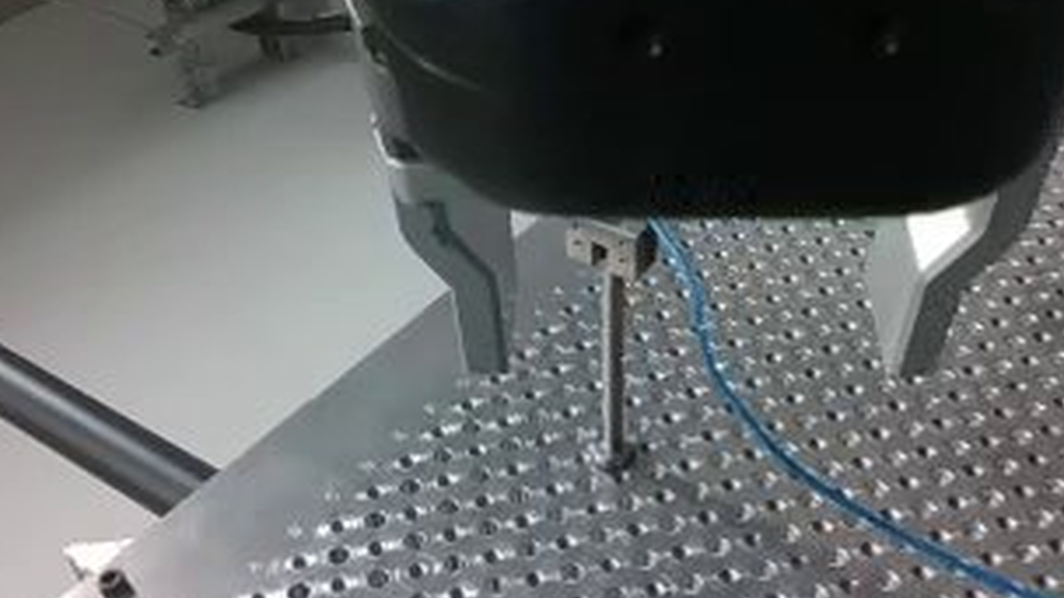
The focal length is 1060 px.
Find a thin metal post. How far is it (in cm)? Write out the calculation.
Location: (145, 466)
Edges: (9, 420), (39, 369)
Size in pixels = sqrt((39 - 9)**2 + (420 - 369)**2) = 59 px
True size ~ 2.8 cm
Distance = focal length * true size / size in pixels = 1060 * 2.8 / 59 = 50.3 cm
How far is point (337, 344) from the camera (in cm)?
156.5
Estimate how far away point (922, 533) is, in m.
0.414
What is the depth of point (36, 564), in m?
1.286
